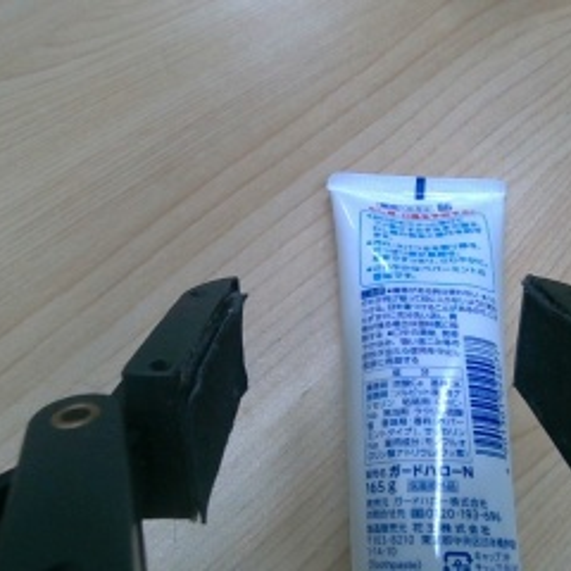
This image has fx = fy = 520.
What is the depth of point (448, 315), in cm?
14.4
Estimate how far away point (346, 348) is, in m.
0.152
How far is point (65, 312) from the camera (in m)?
0.174
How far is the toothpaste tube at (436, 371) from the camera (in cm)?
14.1
